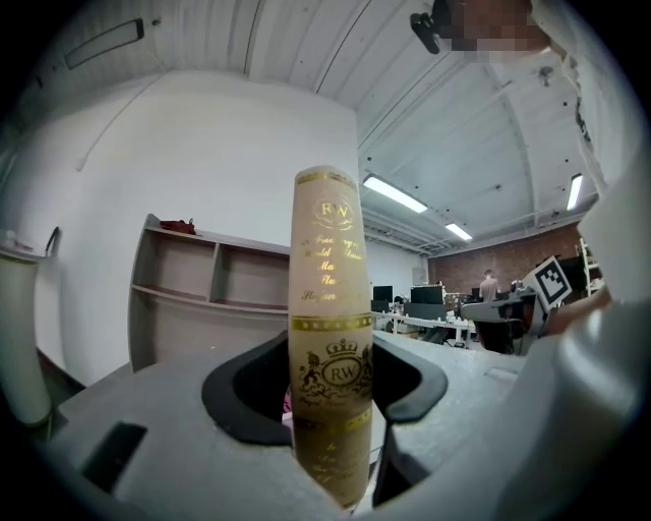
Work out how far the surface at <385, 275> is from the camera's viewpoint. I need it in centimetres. Close to 425.0 cm.
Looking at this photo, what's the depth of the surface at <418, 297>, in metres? It's about 2.384 m away.
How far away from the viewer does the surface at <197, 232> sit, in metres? Estimated at 0.530 m.
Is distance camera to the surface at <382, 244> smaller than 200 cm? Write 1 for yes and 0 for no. 0
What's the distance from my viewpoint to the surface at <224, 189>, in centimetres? Depth: 61.2 cm.
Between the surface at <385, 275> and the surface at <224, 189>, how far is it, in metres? Straight line: 4.335 m.
